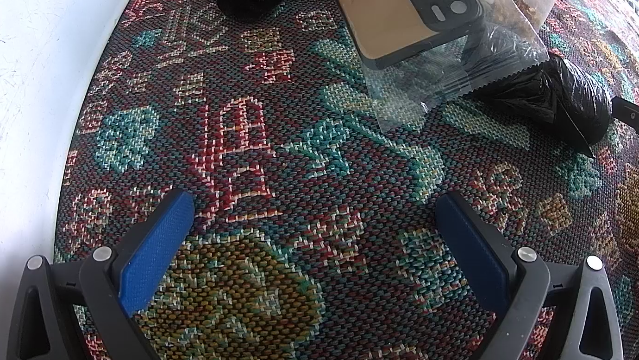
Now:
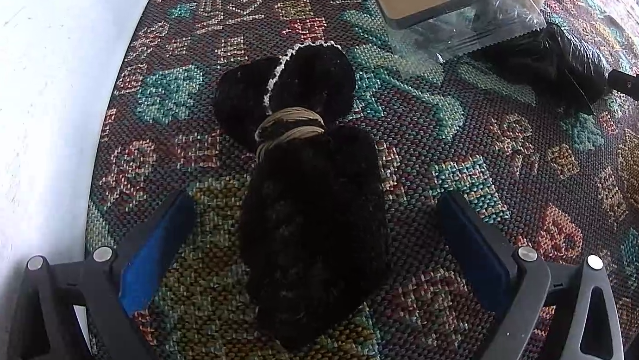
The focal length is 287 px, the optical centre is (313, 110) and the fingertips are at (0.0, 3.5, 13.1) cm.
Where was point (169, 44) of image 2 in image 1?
[130, 79]
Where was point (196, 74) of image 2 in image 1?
[152, 118]
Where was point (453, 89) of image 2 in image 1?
[434, 137]
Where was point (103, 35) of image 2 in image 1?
[70, 62]
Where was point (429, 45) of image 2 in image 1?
[412, 81]
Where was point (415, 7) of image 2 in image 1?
[394, 44]
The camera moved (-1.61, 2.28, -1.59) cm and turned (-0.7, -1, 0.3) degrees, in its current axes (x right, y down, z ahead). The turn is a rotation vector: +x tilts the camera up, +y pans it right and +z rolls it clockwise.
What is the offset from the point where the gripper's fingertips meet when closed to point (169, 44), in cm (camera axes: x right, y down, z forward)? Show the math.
Same point in image 1: (130, 79)
Lens distortion: too large to triangulate
Estimated depth ~ 16.8 cm
Right of the camera ~ -9.5 cm
Down from the camera ~ -4.4 cm
Offset = (right, down, depth) - fingertips = (-9.5, -4.4, 16.8) - (0.0, 3.5, 13.1) = (-9.5, -7.9, 3.7) cm
If I closed now, would that point be between the fingertips? no
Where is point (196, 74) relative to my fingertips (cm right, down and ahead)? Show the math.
Same point in image 1: (152, 118)
Lens distortion: large, but it has little effect on this depth
With the camera's turn undone = (152, 118) rotated by (0.7, 1, -0.3) degrees = (159, 115)
Parallax in y = 115 - 74 = 41 px
Pixels from centre = 115 - 110 = 5 px
Depth = (focal length * move down - pixels from centre * move ahead) / parallax = (287 * 2.28 - 5 * (-1.59)) / 41 = (654.36 - (-7.95)) / 41 = 662.31 / 41 = 16.2 cm
Right of the camera ~ -7.0 cm
Down from the camera ~ -2.1 cm
Offset = (right, down, depth) - fingertips = (-7.0, -2.1, 16.2) - (0.0, 3.5, 13.1) = (-7.0, -5.6, 3.1) cm
If I closed now, would that point be between the fingertips? no
